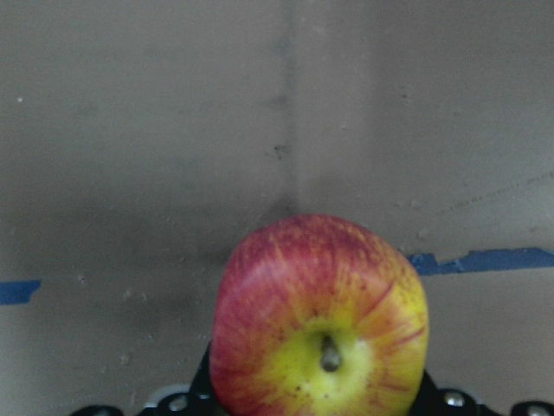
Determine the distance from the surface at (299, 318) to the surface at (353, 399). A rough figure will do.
approximately 29 mm
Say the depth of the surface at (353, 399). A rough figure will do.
approximately 113 mm
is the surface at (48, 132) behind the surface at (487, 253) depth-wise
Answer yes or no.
no
